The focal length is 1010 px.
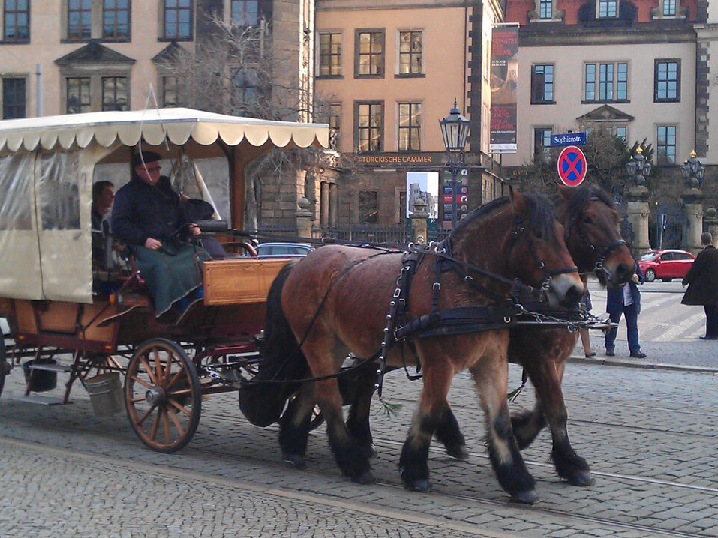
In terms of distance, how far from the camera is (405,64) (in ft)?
181

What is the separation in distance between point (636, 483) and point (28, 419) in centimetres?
551

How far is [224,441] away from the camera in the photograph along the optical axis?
844cm

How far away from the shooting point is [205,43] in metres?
44.4

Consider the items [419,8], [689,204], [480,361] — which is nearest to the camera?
[480,361]

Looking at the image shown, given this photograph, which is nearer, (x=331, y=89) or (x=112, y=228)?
(x=112, y=228)

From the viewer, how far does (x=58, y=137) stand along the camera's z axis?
330 inches

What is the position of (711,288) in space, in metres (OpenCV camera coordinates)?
(6.12, 0.35, 17.69)

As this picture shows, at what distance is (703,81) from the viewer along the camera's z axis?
67.9 m

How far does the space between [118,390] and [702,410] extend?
5.88 m

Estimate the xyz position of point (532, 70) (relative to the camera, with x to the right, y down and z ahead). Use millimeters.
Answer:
(12225, -14009, 71527)

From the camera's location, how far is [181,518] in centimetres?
598

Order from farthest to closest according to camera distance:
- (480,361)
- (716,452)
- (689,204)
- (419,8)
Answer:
1. (419,8)
2. (689,204)
3. (716,452)
4. (480,361)

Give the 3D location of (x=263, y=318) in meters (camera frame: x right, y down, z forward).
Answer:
(-0.84, 0.43, 8.86)

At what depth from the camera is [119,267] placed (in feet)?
28.2

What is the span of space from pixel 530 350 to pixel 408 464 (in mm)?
1211

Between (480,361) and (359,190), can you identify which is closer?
(480,361)

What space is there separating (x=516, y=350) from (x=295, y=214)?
105 ft

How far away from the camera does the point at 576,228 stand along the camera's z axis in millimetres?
7316

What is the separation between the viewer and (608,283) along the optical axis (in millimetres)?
7288

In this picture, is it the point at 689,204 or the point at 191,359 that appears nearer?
the point at 191,359

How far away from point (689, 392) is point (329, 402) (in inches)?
242

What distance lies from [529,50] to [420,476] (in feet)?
225
